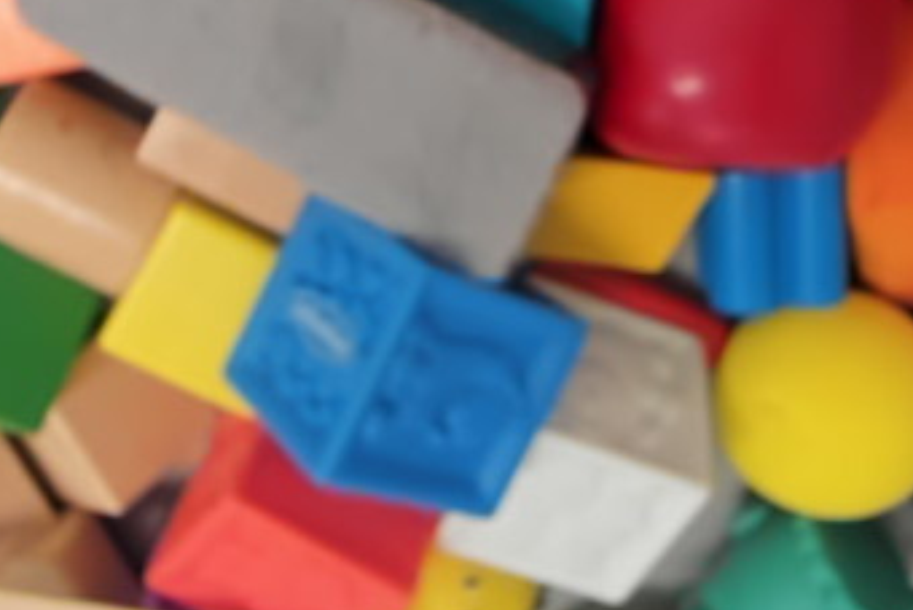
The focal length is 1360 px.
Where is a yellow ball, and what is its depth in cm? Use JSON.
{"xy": [836, 396], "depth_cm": 35.1}
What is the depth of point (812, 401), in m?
0.352
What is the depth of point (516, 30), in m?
0.295
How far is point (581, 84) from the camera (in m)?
0.286
